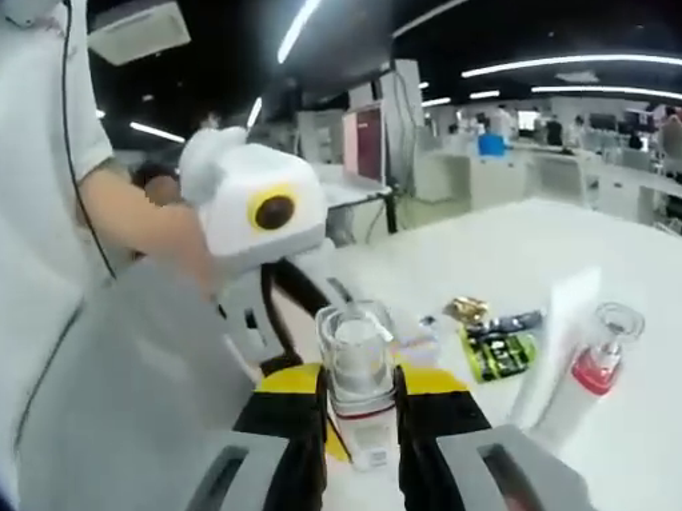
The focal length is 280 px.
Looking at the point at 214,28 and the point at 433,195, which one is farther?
the point at 433,195

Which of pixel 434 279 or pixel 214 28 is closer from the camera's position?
pixel 434 279

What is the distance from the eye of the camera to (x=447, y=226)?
0.816 meters

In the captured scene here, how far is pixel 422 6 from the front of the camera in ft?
7.685

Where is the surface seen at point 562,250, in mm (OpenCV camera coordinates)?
(537, -6, 537)

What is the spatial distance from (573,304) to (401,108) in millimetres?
4592

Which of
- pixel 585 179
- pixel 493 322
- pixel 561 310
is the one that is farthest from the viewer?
pixel 585 179

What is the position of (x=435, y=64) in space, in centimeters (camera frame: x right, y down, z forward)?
(172.4, -359.2, 422.6)

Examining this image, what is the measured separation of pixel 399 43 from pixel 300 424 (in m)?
5.046

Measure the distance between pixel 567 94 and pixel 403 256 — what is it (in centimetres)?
501.0

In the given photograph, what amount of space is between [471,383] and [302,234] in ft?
0.883

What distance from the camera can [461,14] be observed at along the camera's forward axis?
245.5 centimetres

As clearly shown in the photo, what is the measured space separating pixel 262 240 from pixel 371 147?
27.23 inches

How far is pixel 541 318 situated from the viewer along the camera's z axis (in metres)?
0.349

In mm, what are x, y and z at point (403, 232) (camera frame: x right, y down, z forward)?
(183, -66, 814)

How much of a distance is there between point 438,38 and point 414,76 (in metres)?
0.867

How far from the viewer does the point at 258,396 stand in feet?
0.276

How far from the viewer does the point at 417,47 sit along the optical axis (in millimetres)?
3636

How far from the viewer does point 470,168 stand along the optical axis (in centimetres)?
278.7

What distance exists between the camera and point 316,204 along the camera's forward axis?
0.541ft

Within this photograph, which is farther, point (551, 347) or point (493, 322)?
point (493, 322)

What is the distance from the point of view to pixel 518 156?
2410 mm

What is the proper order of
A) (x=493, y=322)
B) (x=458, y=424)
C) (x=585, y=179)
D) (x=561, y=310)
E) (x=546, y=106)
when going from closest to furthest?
(x=458, y=424), (x=561, y=310), (x=493, y=322), (x=585, y=179), (x=546, y=106)
